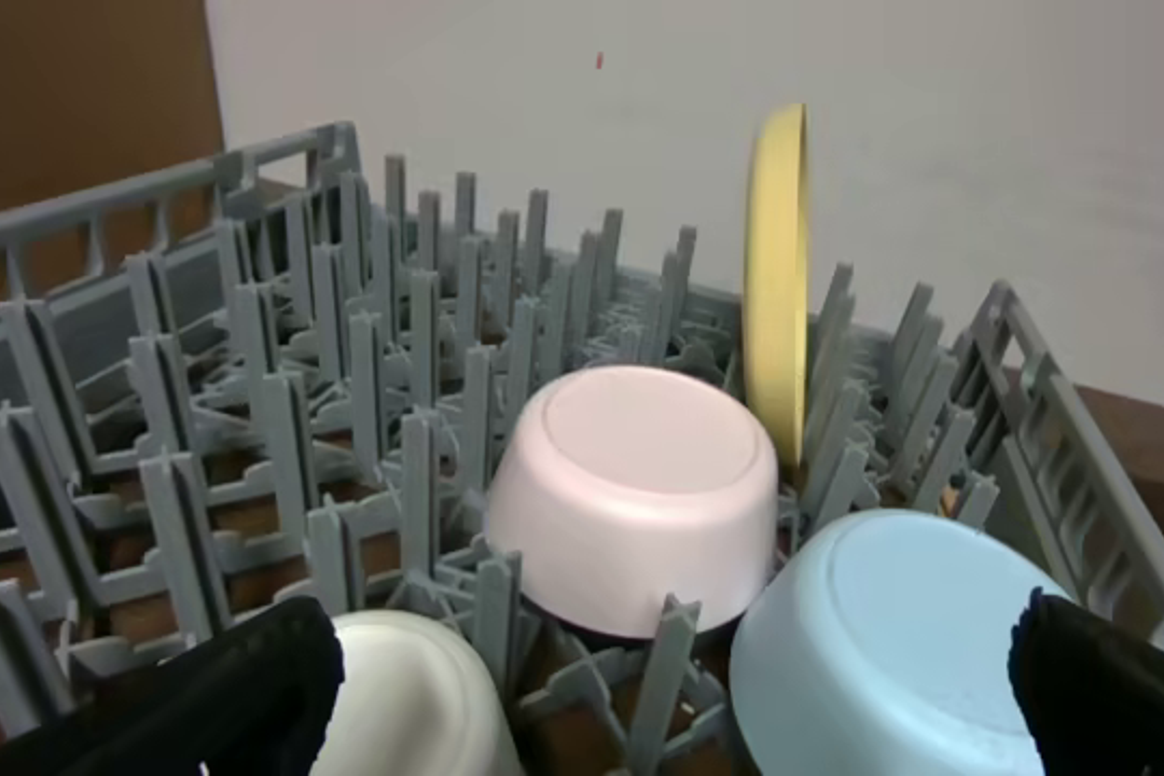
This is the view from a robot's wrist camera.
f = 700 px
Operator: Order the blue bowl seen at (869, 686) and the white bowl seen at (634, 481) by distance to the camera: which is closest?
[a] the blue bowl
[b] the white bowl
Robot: a
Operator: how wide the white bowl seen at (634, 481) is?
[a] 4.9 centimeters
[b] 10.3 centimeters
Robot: b
